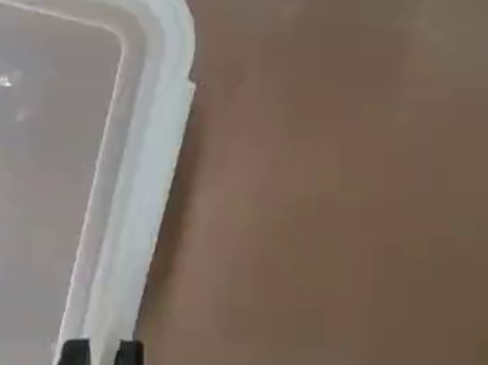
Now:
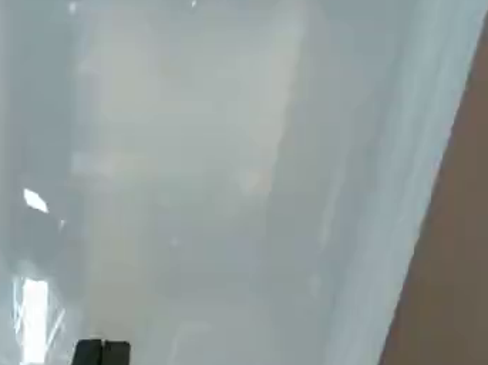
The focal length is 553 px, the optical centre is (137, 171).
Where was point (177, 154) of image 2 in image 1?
out of view
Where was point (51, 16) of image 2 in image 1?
out of view
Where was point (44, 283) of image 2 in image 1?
out of view
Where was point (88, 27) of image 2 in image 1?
out of view
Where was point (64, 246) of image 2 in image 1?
out of view
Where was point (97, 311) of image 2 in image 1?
out of view
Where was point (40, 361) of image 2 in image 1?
out of view
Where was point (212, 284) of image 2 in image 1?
out of view
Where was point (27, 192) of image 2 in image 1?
out of view
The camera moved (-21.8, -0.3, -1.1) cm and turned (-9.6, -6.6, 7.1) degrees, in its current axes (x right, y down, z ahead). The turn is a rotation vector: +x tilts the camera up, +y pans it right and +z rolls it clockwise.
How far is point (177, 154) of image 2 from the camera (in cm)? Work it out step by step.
Same point in image 1: out of view, so can't triangulate
Depth: about 26.6 cm
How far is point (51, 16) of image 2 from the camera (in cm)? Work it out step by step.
Same point in image 1: out of view, so can't triangulate
Depth: about 24.3 cm
